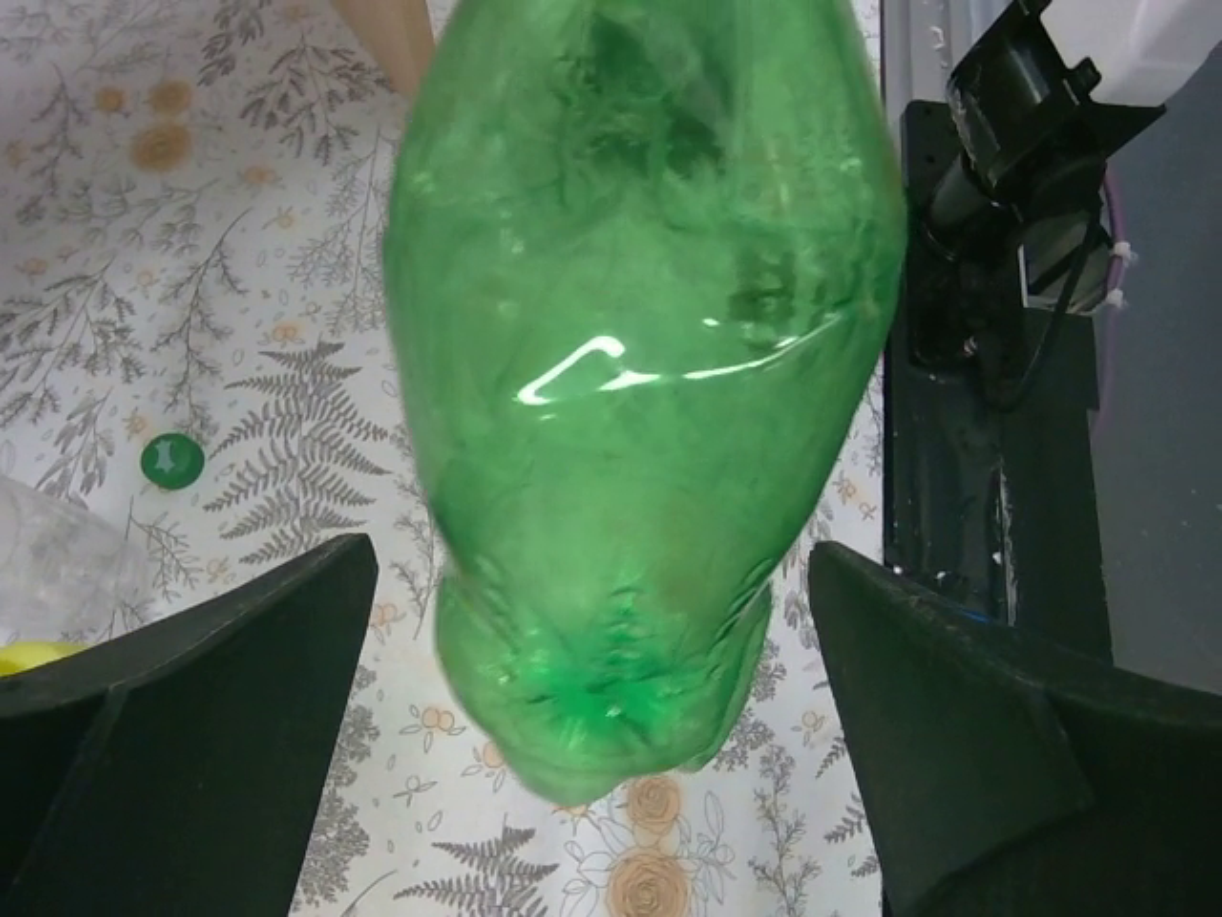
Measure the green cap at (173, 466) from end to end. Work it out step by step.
Actual size ~ 3.0 cm
Edges: (173, 434), (173, 490)
Size in pixels = 490 - 434 = 56 px
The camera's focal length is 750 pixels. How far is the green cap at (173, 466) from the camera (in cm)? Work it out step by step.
Distance from the camera = focal length * actual size / size in pixels = 750 * 3.0 / 56 = 40.2 cm
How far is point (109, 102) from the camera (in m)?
0.489
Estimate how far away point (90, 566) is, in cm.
39.4
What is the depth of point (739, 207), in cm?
7.4
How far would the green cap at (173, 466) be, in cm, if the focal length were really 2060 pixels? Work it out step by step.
Distance from the camera = focal length * actual size / size in pixels = 2060 * 3.0 / 56 = 110.4 cm
